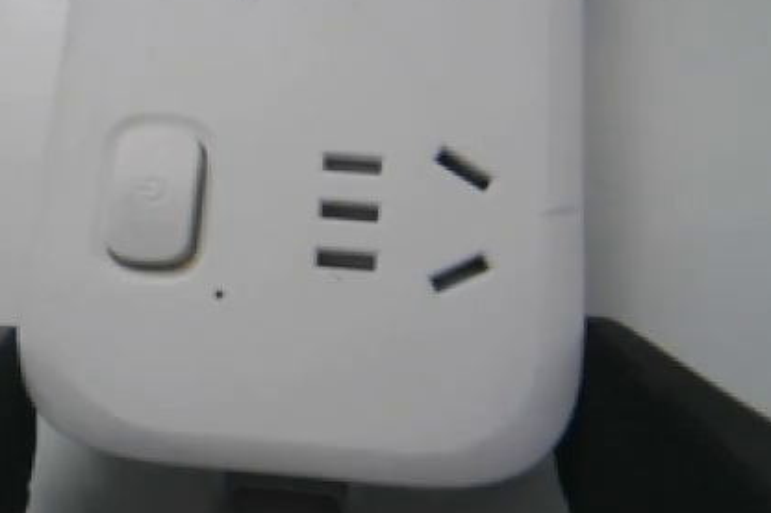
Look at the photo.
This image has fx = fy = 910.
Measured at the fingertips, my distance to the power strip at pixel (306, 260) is 1.0 inches.
